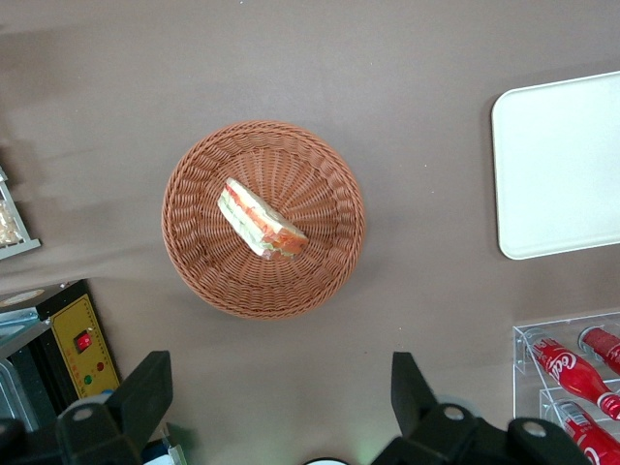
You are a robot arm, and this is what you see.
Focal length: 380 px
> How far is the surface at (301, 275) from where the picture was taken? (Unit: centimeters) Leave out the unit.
60.2
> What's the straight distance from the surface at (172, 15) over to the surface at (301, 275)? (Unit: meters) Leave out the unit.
0.423
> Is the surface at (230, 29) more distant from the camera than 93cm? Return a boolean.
false
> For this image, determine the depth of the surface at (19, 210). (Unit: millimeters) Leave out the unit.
587
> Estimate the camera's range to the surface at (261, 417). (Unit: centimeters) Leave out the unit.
68.0
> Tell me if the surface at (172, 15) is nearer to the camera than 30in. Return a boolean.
true
